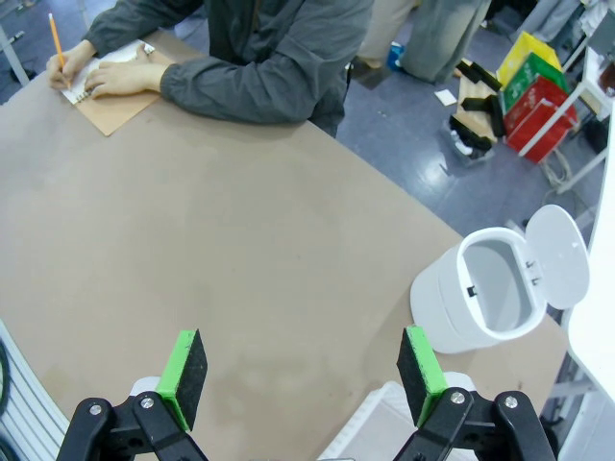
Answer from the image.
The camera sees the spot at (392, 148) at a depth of 171.8 cm.
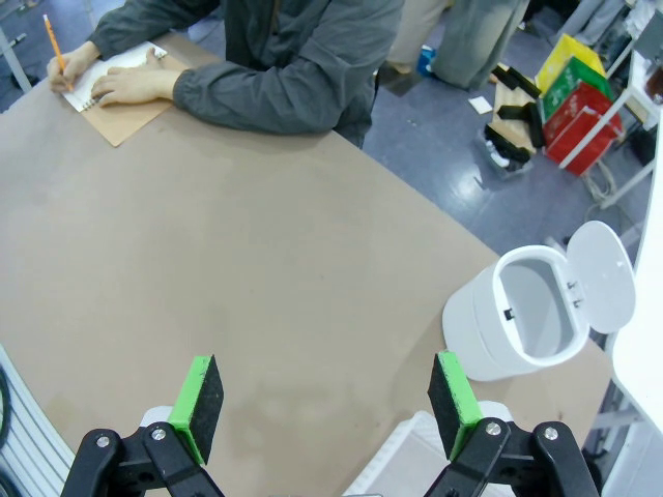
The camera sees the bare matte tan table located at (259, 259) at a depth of 47.7 cm.
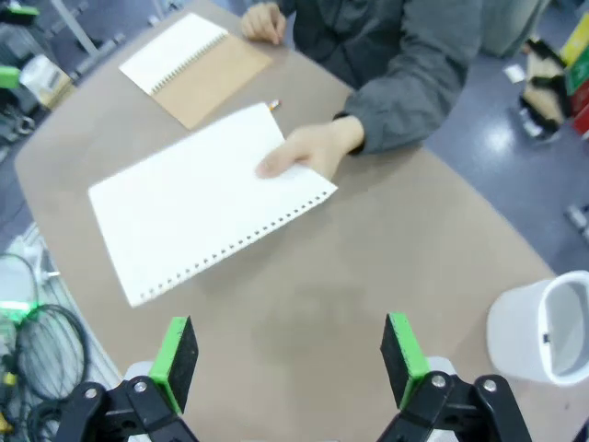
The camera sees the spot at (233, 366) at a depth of 42.8 cm.
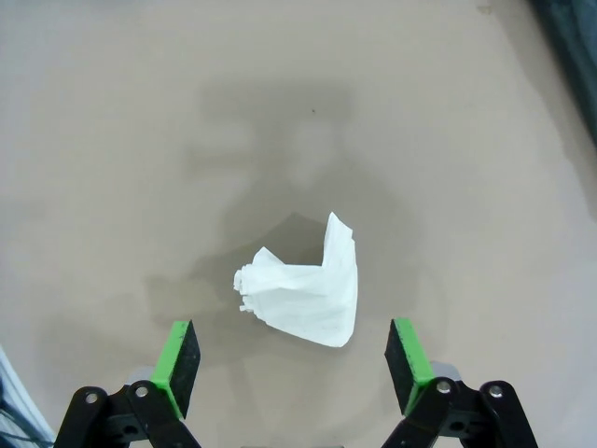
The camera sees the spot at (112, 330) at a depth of 18.2 cm.
